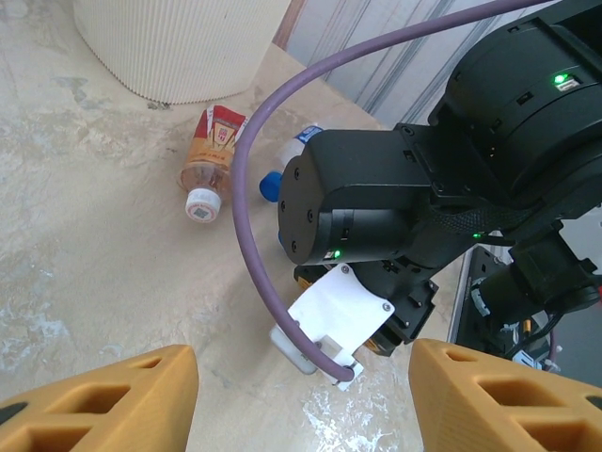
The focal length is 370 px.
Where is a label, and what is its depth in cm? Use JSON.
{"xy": [220, 126], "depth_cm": 37.2}
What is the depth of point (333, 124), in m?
0.58
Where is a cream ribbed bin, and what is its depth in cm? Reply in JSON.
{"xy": [176, 51], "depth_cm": 38.6}
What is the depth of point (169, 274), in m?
0.32
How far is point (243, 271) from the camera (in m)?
0.35
